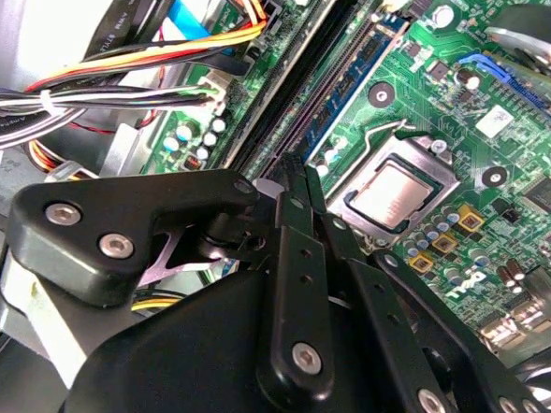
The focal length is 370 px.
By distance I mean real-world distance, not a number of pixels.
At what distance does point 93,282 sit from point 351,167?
146mm

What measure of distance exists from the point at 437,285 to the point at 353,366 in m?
0.176

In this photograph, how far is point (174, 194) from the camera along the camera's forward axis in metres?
0.098

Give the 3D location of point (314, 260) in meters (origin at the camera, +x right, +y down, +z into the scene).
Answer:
(0.010, 0.014, 0.095)

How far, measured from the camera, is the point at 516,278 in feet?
0.704

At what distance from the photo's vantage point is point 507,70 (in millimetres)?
140

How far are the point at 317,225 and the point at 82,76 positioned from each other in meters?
0.096

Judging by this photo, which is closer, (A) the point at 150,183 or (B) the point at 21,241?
(B) the point at 21,241

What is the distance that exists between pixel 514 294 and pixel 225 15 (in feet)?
0.762

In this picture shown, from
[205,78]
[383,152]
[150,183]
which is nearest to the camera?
[150,183]

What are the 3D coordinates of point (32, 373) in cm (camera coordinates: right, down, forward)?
(-14.2, 9.8, 21.2)

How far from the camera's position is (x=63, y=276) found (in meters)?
0.070

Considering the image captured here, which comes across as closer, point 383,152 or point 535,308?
point 383,152

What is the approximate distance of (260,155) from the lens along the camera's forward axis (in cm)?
18.8

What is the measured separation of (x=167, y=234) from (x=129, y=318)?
31 millimetres

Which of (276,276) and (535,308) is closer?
(276,276)

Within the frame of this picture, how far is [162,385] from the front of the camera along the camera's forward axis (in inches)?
2.27

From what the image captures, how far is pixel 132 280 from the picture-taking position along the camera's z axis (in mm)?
73

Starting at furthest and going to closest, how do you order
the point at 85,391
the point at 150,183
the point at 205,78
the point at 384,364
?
the point at 205,78
the point at 150,183
the point at 384,364
the point at 85,391

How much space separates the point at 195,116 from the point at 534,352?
0.202 metres

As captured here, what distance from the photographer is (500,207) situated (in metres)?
0.198

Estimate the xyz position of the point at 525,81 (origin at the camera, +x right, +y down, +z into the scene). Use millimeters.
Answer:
(91, -45, 135)

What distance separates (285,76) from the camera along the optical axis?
0.156 meters
